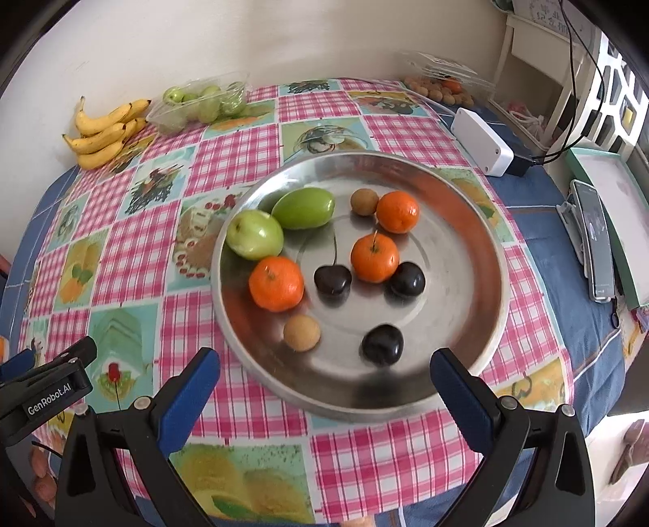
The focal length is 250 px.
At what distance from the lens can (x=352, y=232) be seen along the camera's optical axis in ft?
0.72

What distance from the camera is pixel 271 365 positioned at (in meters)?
0.15

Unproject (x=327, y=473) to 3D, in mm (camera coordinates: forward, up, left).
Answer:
(131, -133, -3)

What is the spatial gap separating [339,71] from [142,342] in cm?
56.3

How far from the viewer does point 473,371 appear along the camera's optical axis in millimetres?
130

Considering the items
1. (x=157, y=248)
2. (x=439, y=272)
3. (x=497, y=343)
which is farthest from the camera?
(x=157, y=248)

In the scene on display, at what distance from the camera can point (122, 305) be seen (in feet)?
0.64

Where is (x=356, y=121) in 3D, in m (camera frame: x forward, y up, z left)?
(0.303, 0.226, -0.047)

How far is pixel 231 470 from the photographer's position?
0.13m

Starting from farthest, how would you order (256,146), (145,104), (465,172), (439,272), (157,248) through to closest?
(145,104) > (256,146) > (465,172) > (157,248) > (439,272)

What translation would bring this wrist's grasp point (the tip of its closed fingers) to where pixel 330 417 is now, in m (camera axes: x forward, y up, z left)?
(-0.003, -0.043, -0.003)

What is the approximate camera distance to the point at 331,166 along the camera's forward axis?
22.6 centimetres

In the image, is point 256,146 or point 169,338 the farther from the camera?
point 256,146

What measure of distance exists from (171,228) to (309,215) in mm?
158

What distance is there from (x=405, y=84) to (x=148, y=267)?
546 mm

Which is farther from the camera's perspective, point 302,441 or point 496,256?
point 496,256

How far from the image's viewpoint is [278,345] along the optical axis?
17.2 cm

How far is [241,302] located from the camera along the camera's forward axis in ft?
0.58

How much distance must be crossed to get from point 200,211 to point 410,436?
0.28 metres

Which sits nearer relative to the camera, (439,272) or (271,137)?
(439,272)

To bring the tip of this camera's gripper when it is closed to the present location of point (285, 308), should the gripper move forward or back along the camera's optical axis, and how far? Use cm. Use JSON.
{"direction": "forward", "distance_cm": 4.5}

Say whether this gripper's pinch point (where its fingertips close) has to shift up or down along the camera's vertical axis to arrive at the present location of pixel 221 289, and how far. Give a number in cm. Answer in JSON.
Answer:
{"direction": "up", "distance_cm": 2.9}

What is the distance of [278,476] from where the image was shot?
131 mm

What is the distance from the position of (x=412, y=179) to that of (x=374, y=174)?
38 mm

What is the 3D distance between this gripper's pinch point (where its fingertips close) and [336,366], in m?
0.05

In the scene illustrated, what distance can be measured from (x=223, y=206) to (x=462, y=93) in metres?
0.52

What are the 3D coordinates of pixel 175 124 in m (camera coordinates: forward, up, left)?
(0.303, 0.258, 0.247)
